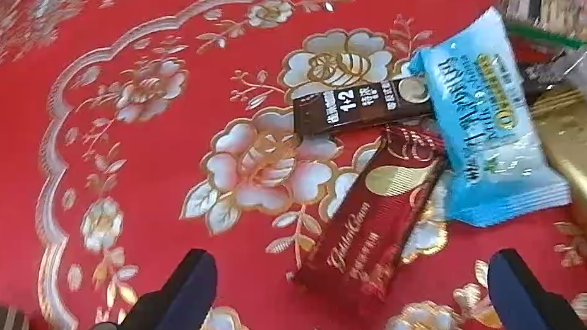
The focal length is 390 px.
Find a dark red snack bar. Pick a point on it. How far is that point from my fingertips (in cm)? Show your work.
Where the fingertips would meet: at (350, 252), depth ≈ 13.1 cm
Dark red snack bar: at (370, 218), depth ≈ 14.3 cm
Ahead = object depth - fingertip depth = 14.3 - 13.1 = 1.2 cm
Right of the fingertips ≈ 0.8 cm
Down from the fingertips ≈ -1.0 cm
Straight-line distance = √(ahead² + right² + down²) = √(1.2² + 0.8² + (-1.0)²) = 1.8 cm
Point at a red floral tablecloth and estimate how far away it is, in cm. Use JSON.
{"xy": [135, 189], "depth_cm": 16.9}
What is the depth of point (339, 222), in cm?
14.4
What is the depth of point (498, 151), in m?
0.140
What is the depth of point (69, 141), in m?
0.188
